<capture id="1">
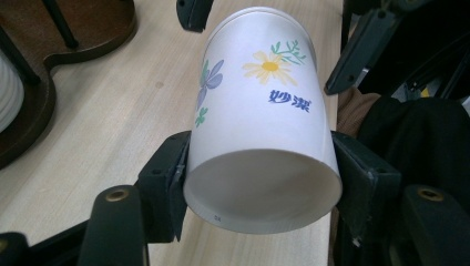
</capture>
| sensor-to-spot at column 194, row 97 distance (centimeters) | 18.9 |
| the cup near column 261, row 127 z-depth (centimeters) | 6.4 |
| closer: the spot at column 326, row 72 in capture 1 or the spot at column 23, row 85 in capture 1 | spot at column 23, row 85 in capture 1 |
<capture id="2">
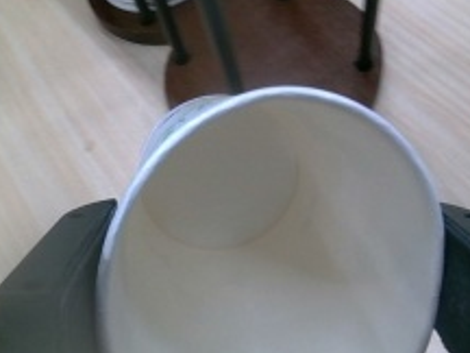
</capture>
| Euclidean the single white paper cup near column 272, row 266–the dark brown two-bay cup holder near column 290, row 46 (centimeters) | 13.3 |
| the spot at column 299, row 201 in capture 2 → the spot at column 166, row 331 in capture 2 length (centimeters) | 6.6 |
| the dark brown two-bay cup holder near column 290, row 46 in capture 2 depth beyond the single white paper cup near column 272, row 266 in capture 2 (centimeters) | 9.6 |
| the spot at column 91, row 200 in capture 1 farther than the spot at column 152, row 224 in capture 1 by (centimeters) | 7.1 |
